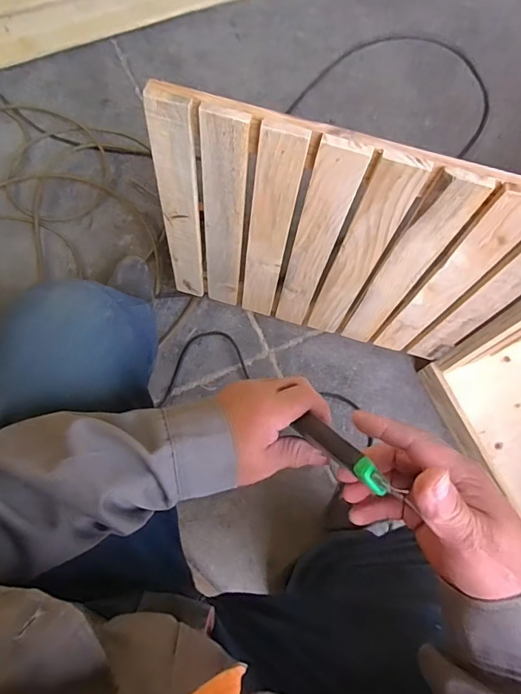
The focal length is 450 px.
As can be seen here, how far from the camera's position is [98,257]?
104.6cm

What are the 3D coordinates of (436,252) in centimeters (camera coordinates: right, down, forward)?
(24.6, -13.3, 62.4)

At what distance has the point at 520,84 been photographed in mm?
1349

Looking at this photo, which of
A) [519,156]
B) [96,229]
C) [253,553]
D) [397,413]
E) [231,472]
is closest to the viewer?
[231,472]

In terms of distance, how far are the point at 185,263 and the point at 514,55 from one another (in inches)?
51.51

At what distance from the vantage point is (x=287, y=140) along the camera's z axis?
1.711ft

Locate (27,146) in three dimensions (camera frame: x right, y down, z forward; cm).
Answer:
(-59.9, -51.5, 113.5)

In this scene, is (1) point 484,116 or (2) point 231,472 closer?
(2) point 231,472

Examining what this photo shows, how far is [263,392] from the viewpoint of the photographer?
0.39 meters

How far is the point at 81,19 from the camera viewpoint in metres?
1.31

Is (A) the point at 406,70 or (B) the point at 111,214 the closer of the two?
(B) the point at 111,214

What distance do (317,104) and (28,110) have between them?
0.78 metres

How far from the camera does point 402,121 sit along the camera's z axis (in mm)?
1230

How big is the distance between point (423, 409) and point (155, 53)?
1.23m

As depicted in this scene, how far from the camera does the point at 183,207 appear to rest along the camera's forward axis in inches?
27.14

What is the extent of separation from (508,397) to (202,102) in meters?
0.86

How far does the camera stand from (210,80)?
4.163 feet

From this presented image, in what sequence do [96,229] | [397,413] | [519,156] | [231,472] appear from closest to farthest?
[231,472] → [397,413] → [96,229] → [519,156]

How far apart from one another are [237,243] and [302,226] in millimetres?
131

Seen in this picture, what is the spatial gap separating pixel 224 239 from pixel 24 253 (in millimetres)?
569

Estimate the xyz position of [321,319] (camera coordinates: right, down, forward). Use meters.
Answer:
(0.122, -0.057, 0.900)

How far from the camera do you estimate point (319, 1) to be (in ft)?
4.49

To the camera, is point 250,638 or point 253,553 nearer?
point 250,638
